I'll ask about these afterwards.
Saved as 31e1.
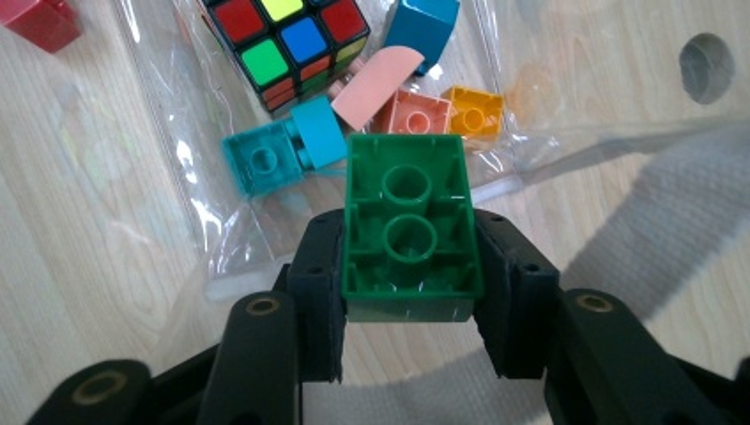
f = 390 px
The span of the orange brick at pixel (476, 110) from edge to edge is 1.2 inches.
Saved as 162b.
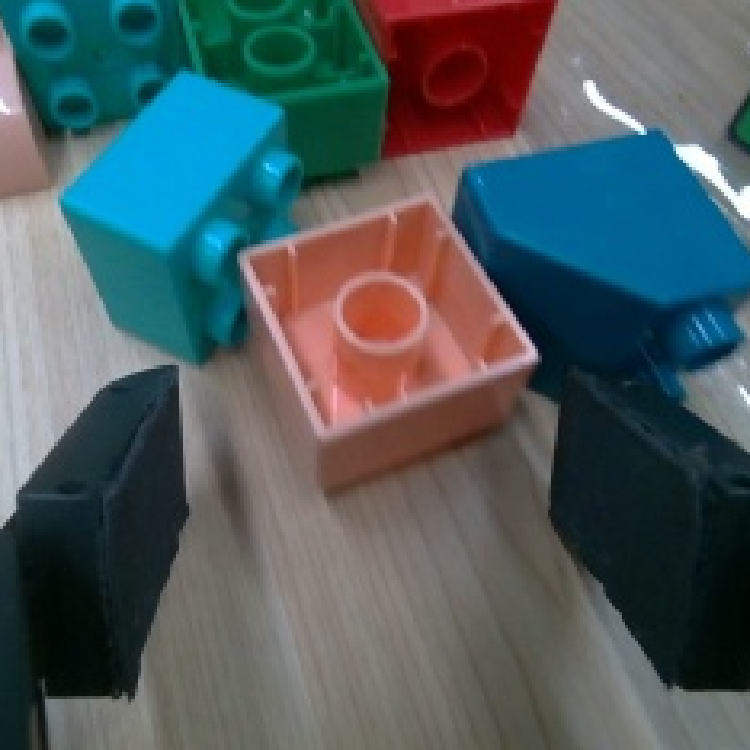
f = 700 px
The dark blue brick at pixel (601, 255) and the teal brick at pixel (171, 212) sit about 2.3 inches from each other.
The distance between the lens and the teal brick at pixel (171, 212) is 3.7 inches.
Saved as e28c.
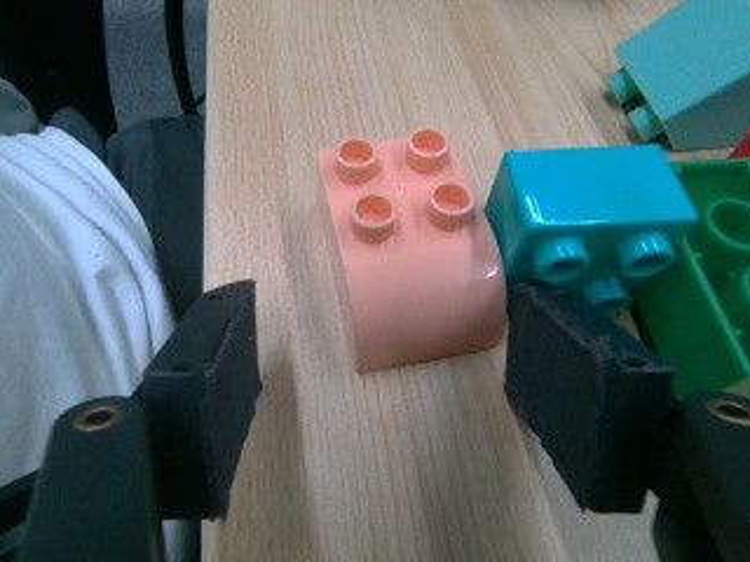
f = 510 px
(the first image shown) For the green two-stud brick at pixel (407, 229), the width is 1.2 inches.
